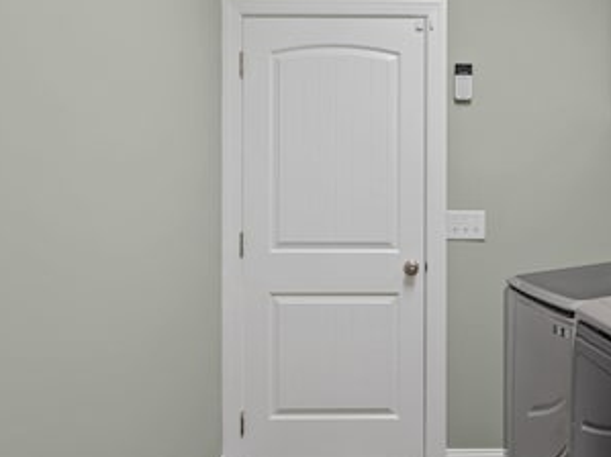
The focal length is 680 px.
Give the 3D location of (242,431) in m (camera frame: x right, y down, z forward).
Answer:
(-0.26, 0.86, 2.93)

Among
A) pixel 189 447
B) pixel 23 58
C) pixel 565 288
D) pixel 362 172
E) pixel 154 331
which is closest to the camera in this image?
pixel 23 58

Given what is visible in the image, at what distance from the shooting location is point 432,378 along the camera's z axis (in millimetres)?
2854

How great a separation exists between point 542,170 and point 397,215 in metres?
0.65

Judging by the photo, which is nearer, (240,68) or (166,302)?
(166,302)

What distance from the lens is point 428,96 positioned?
283 cm

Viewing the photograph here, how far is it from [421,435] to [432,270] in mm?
712

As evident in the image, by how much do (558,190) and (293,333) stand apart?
1295mm

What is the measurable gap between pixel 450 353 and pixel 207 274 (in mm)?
1076

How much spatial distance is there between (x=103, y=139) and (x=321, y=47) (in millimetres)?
1480

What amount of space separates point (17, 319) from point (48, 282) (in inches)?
5.0

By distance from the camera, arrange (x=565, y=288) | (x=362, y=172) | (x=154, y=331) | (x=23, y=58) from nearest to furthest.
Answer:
(x=23, y=58)
(x=565, y=288)
(x=154, y=331)
(x=362, y=172)

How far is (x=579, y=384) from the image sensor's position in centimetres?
131

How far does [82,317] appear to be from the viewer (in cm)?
151

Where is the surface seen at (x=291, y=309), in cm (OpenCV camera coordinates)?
(-5, 34, 292)

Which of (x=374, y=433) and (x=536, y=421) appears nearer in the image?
(x=536, y=421)

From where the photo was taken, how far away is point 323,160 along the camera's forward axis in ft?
9.45

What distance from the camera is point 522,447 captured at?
6.04ft

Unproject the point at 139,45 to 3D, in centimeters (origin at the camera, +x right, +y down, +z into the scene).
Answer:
(-44, -49, 188)

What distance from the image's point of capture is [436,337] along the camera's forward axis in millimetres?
2848

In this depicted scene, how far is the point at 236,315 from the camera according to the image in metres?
2.92

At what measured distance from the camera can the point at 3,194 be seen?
1.19 metres

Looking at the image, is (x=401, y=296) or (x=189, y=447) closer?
(x=189, y=447)
